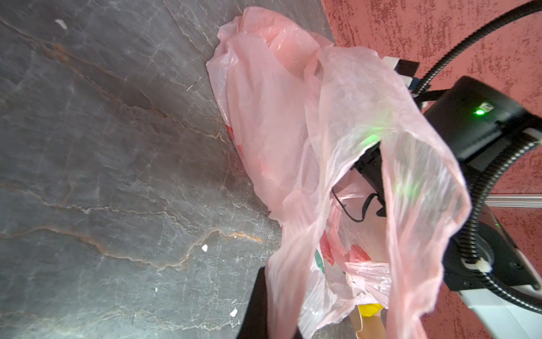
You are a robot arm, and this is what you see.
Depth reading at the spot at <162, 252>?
~0.160 m

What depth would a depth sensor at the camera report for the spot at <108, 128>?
~0.140 m

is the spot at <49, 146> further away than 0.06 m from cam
yes

